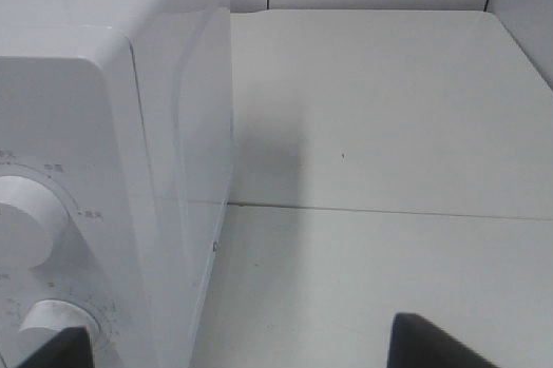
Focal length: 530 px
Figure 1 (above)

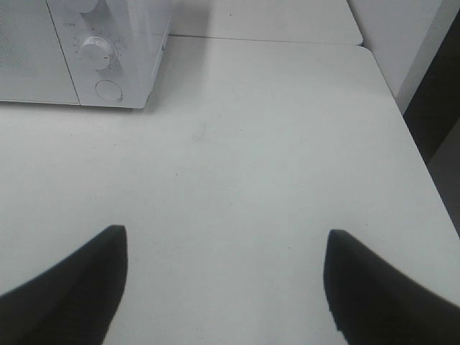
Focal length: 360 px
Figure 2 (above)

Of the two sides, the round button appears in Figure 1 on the left.
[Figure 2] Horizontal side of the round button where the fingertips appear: right
